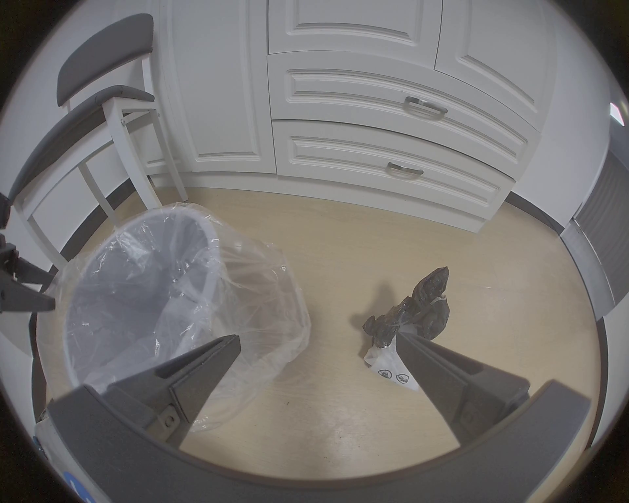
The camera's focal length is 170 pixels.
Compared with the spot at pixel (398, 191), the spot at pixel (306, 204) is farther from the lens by 85mm.
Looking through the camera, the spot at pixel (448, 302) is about 348mm away.
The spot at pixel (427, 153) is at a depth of 377mm.
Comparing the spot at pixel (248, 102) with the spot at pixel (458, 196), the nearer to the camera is the spot at pixel (248, 102).
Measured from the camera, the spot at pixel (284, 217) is 529mm away.
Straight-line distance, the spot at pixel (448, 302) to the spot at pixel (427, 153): 401mm.
